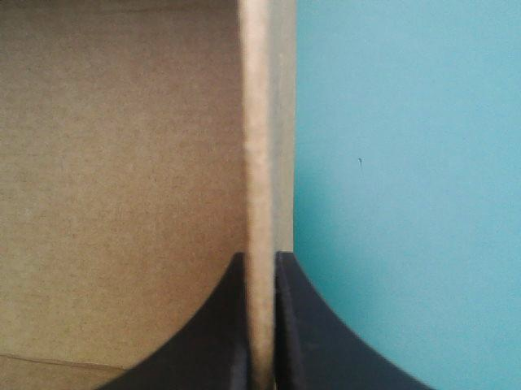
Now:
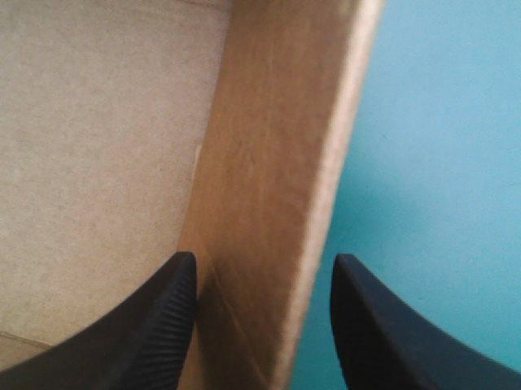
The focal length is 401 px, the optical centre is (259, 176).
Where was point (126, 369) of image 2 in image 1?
on the gripper
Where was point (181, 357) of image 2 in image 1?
on the gripper
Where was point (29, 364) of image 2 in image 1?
on the gripper
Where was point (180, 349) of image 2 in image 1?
on the gripper
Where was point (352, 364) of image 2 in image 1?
on the gripper
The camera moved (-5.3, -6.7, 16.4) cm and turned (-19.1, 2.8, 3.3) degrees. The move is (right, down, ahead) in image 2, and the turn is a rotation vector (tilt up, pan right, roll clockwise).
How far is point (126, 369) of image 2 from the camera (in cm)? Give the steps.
Match in image 1: it moves with the camera, so can't triangulate
Estimated depth ≈ 6.4 cm
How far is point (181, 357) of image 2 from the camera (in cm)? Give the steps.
Match in image 1: it moves with the camera, so can't triangulate
Estimated depth ≈ 10.4 cm
